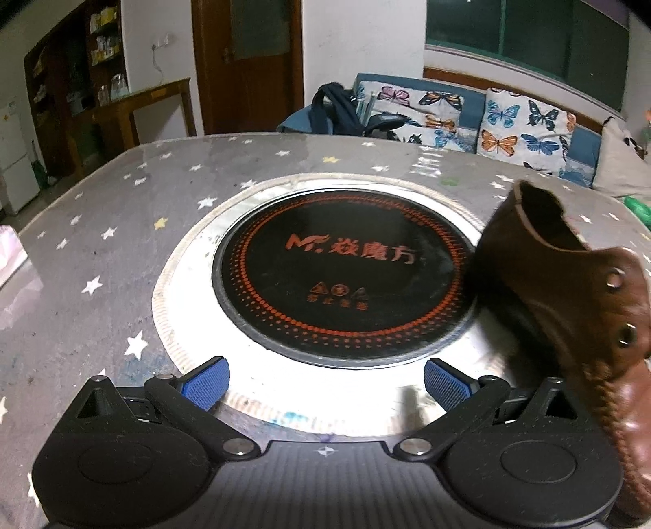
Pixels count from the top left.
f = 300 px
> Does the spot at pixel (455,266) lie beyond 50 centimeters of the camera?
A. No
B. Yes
A
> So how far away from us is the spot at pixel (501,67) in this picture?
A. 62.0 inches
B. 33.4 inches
A
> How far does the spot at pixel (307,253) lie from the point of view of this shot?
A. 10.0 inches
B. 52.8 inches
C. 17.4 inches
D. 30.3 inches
A
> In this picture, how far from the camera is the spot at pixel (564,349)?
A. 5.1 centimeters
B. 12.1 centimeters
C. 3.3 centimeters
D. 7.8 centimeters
B
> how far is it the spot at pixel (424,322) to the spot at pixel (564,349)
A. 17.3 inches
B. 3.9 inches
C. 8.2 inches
B
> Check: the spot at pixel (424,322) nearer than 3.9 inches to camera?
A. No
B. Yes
A
